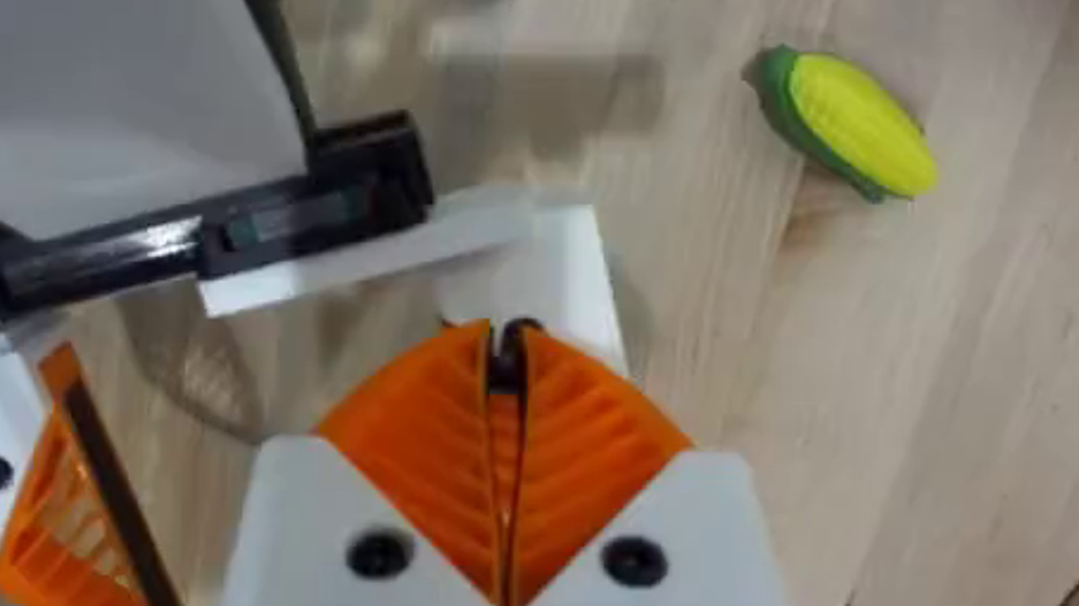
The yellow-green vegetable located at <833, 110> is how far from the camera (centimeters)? Roughly 34.1 centimeters.
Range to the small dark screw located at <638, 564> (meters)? Roughly 0.136 meters.
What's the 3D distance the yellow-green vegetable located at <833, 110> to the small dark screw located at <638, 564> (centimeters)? Roughly 26.5 centimeters.
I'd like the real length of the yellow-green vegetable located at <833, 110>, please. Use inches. Roughly 3.5 inches.
